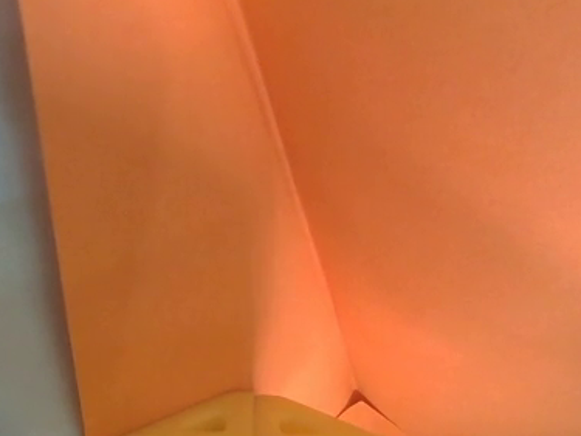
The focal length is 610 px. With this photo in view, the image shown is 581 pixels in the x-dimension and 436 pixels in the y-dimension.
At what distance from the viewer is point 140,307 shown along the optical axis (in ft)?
0.232

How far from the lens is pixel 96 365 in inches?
2.70

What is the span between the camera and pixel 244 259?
0.082 metres

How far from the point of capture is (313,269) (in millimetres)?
96

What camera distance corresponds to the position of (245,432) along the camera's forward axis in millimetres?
78

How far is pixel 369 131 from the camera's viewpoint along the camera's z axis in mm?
74

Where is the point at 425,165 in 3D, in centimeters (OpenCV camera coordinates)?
(1.6, -0.6, 7.4)

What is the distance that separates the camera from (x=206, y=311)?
80 millimetres

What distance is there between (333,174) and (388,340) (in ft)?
0.115

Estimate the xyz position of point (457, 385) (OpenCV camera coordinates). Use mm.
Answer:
(27, 27, 102)

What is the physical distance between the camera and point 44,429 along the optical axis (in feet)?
0.219

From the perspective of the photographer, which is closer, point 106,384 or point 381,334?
point 106,384

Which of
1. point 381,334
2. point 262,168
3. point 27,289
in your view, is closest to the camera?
point 27,289

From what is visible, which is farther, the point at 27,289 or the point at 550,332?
the point at 550,332

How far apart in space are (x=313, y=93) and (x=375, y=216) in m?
0.020

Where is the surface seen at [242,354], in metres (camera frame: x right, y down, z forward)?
(-0.007, 0.020, 0.088)

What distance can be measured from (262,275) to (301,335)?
1.7cm

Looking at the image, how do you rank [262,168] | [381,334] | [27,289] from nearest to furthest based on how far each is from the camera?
[27,289] → [262,168] → [381,334]

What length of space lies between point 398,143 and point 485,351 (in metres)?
0.038

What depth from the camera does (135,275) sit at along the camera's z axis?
0.225 ft

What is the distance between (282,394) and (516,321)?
0.038 metres

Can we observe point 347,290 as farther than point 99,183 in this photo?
Yes
